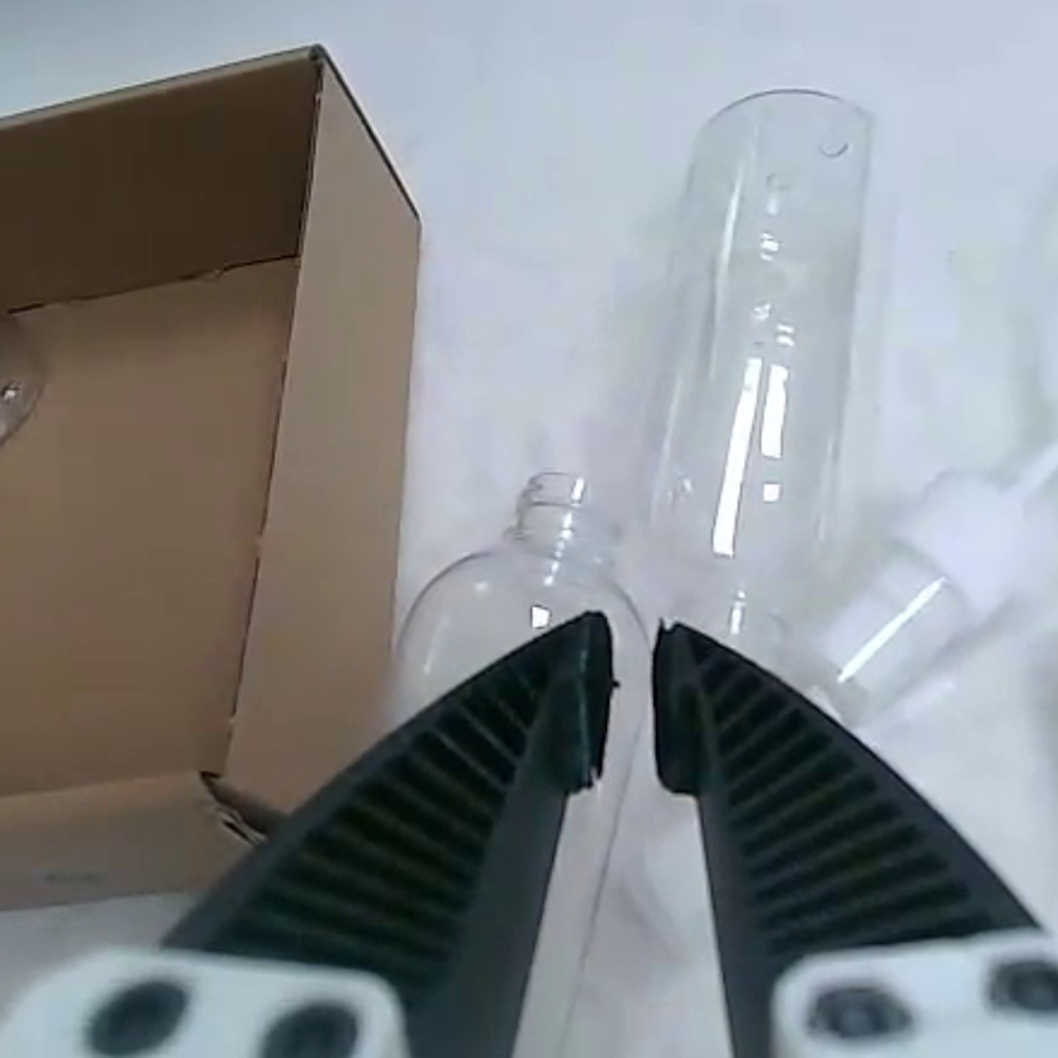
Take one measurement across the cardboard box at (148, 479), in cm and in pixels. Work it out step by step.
Actual size ≈ 15.5 cm
Edges: (148, 87), (148, 890)
Apparent size = 890 - 87 = 803 px
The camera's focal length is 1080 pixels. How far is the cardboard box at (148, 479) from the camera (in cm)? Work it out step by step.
Depth = focal length * actual size / apparent size = 1080 * 15.5 / 803 = 20.8 cm
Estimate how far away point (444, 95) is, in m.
0.288
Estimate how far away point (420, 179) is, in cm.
27.4
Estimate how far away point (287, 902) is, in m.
0.087
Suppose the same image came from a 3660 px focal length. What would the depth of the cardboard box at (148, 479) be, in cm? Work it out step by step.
Depth = focal length * actual size / apparent size = 3660 * 15.5 / 803 = 70.6 cm
